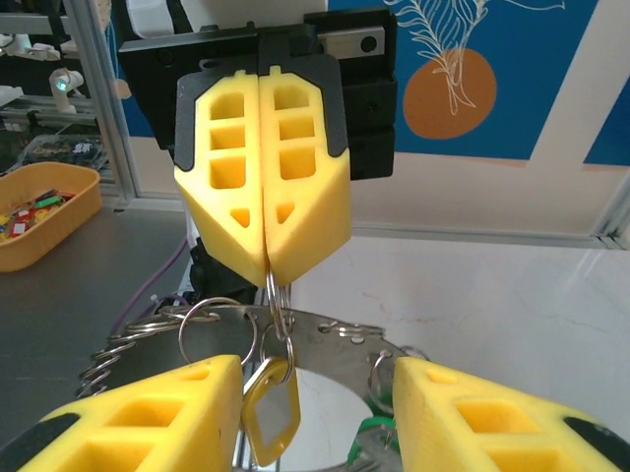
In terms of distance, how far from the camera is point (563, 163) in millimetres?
753

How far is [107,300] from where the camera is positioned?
0.567 m

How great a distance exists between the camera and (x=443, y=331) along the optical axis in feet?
1.844

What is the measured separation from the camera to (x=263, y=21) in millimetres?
144

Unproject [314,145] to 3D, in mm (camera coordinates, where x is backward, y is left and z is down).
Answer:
(-108, 0, -25)

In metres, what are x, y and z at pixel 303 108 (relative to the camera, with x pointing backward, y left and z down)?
(-0.114, 0.003, -0.038)

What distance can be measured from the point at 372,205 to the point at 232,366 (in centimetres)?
75.3

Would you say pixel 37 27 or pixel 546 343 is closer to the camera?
pixel 546 343

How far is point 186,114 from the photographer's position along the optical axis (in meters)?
0.116

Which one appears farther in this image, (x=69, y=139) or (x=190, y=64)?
(x=69, y=139)

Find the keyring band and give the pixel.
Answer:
[345, 339]

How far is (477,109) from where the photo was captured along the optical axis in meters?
0.685

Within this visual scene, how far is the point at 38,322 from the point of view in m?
0.528

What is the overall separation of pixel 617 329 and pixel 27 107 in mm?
1427

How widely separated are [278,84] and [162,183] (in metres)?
0.725

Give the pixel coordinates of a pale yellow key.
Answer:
(271, 407)

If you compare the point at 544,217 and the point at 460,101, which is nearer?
the point at 460,101

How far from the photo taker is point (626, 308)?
2.046ft

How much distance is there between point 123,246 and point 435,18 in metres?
0.631
